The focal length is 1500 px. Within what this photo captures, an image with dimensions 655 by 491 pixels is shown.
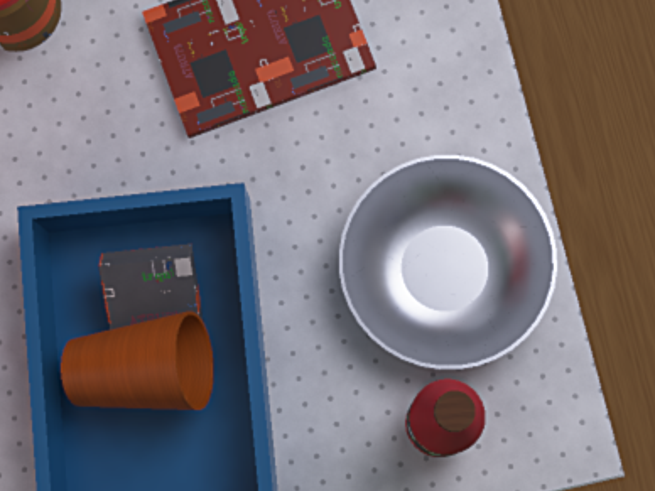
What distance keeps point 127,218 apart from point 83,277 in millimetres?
72

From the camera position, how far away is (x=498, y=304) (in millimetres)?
1344

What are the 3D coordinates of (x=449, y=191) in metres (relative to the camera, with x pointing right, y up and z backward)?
(0.110, 0.049, -1.354)

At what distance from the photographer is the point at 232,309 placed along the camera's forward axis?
1.355 metres

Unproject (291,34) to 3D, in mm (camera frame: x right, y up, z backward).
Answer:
(-34, 195, -1383)

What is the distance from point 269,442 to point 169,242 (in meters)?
0.216

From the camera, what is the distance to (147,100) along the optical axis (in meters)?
1.391

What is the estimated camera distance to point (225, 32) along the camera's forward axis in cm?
138.5

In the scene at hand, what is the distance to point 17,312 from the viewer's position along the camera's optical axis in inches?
53.61

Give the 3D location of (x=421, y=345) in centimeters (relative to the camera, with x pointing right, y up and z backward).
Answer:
(8.3, -8.8, -132.7)

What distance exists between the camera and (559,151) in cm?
234.1

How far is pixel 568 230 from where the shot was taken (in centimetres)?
232.1

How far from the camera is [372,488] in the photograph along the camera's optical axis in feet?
4.363

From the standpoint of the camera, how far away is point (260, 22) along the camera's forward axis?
1386 millimetres
